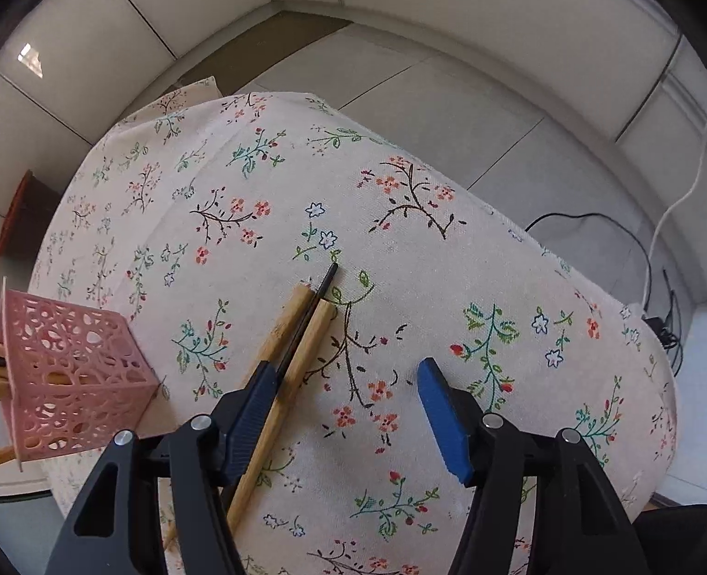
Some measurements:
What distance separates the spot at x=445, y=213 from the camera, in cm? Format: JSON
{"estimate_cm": 13.2}
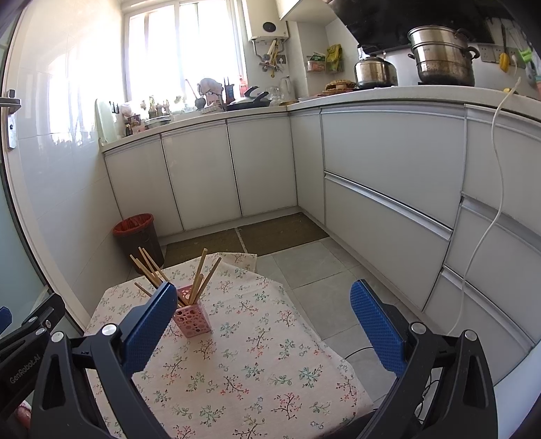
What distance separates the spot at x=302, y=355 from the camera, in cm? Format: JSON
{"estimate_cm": 37.2}
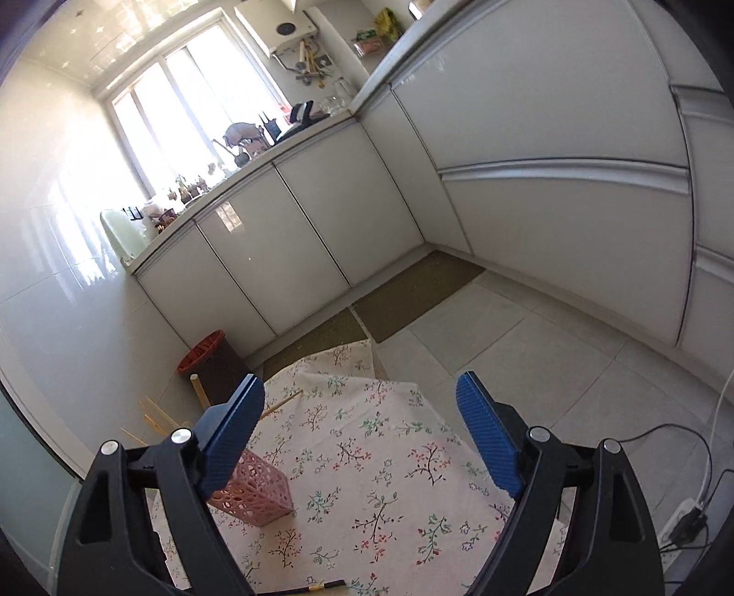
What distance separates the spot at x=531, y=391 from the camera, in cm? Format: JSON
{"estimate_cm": 51.6}
